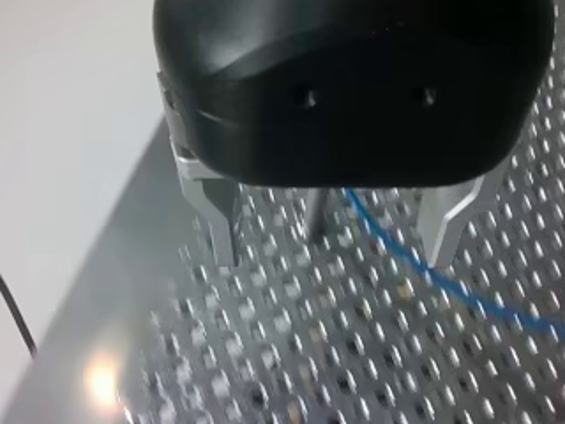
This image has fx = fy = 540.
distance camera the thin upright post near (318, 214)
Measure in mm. about 308 mm
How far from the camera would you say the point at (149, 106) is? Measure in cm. about 35.5 cm
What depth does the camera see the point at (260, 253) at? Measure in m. about 0.306 m
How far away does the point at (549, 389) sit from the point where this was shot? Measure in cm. about 27.6 cm
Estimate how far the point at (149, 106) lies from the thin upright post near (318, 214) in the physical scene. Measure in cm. about 13.7 cm
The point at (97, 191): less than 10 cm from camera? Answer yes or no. no
